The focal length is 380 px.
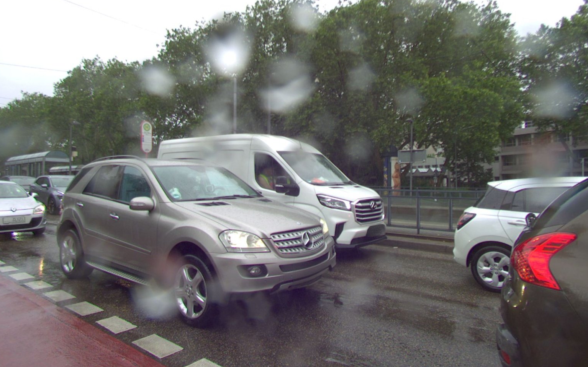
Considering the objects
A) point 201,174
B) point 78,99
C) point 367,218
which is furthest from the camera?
point 78,99

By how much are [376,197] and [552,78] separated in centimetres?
4446

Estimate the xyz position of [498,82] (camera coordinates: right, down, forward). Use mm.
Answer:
(16200, -7831, 31020)

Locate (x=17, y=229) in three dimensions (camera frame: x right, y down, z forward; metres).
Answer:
(-6.67, 1.08, 8.89)

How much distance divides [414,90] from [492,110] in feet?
19.4

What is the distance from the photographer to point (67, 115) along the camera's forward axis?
62.3 meters

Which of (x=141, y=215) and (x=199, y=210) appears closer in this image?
(x=199, y=210)

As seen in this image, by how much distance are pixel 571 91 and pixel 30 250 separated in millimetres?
50678

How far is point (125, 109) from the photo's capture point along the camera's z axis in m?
49.1

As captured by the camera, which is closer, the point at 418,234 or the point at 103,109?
the point at 418,234

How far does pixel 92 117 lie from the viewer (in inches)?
2148

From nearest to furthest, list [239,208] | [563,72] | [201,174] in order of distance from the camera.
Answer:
1. [239,208]
2. [201,174]
3. [563,72]

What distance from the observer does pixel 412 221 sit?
11036 mm

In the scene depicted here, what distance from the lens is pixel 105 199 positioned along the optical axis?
497 centimetres

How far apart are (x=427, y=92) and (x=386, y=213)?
2582cm

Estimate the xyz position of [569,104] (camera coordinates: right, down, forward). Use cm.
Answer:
(3429, -964, 4943)

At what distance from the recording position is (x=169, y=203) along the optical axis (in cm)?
415

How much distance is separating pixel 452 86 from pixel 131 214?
101ft

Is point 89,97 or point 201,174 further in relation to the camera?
point 89,97

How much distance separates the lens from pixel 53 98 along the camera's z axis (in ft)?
220

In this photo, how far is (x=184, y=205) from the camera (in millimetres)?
4063

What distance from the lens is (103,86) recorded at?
5856 centimetres

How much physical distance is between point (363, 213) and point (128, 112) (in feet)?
162
